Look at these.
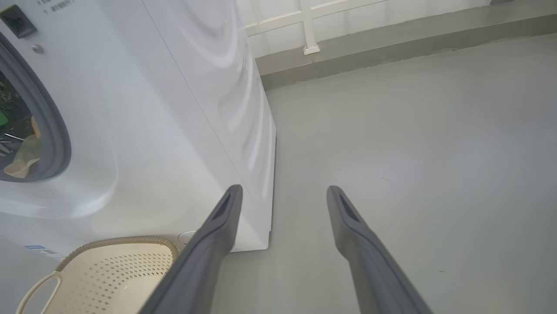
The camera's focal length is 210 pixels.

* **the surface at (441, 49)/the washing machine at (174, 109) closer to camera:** The washing machine at (174, 109).
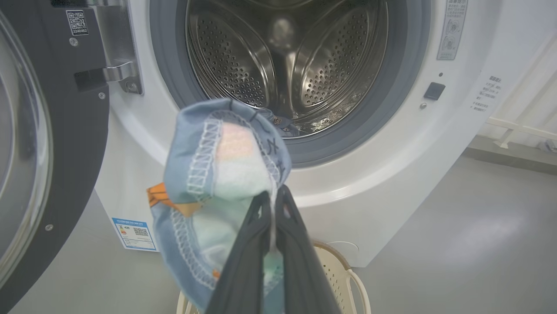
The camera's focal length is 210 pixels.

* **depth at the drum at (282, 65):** 0.589m.
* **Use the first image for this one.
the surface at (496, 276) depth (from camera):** 0.312m.
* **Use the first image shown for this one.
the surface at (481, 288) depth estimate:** 0.308m.
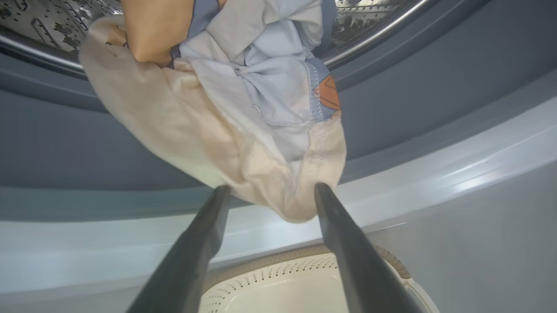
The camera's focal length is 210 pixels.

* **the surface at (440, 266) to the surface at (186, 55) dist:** 0.521m.
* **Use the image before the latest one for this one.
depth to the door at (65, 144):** 0.204m.
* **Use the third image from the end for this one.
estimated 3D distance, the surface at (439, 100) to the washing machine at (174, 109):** 0.746m.
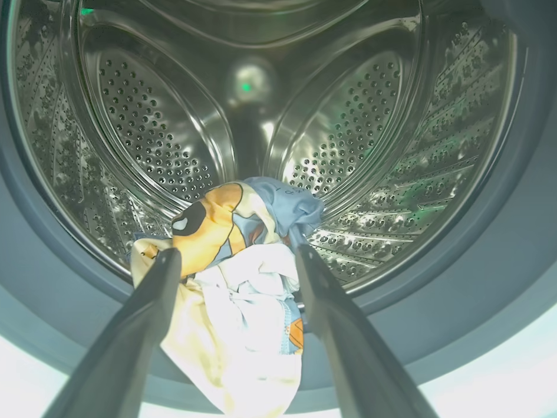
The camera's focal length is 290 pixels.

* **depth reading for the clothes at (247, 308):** 0.204m.
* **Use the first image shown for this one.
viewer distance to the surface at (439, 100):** 0.632m.
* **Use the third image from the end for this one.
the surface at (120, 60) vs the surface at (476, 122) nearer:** The surface at (120, 60).
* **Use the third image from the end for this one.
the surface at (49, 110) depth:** 0.182m.
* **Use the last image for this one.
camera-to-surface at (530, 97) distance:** 0.172m.
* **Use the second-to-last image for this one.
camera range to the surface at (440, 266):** 0.398m.
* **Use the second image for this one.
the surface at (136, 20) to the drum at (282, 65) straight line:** 0.415m.
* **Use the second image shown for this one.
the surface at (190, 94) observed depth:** 0.289m.
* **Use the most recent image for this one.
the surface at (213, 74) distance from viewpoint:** 0.409m.
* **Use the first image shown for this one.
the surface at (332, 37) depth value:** 1.034m.
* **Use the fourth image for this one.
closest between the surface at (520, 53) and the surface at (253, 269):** The surface at (520, 53).
